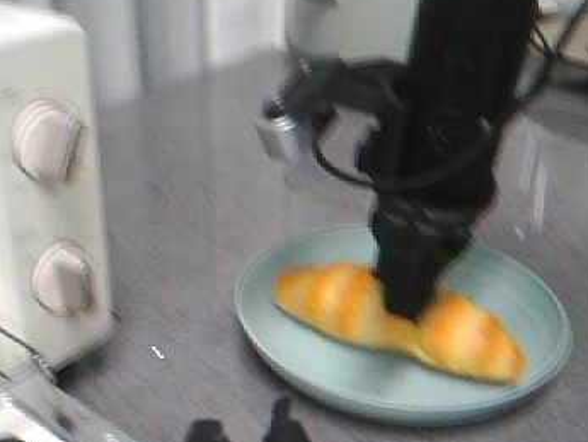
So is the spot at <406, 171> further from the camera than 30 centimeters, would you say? yes
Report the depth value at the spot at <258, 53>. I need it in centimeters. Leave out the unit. 106.8
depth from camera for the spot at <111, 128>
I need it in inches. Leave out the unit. 32.6
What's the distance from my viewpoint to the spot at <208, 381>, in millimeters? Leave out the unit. 484
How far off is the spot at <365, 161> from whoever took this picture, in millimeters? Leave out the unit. 450
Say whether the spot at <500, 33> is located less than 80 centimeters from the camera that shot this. yes
